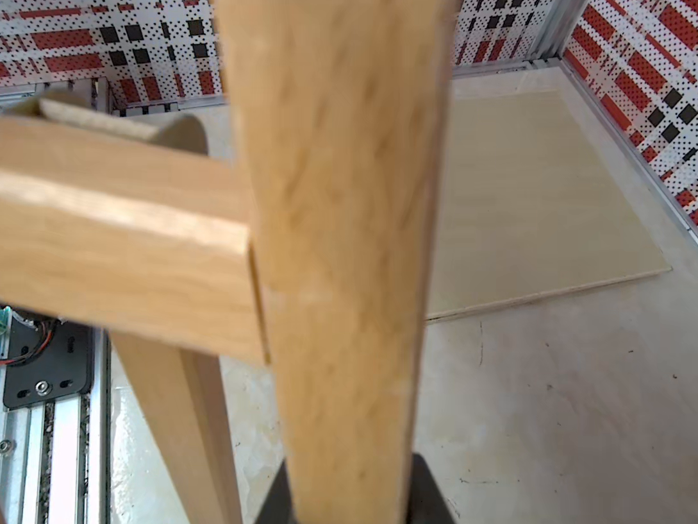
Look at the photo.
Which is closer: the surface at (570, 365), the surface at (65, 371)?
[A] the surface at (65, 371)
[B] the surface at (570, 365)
[A]
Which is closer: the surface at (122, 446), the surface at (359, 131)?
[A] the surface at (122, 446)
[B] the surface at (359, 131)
[B]
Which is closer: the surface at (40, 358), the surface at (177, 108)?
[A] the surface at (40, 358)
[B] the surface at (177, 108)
[A]
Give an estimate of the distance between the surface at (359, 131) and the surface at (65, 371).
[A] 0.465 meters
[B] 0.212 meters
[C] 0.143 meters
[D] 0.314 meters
[A]
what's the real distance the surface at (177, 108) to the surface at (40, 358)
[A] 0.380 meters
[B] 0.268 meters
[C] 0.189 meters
[A]
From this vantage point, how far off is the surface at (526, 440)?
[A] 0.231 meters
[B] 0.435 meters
[B]
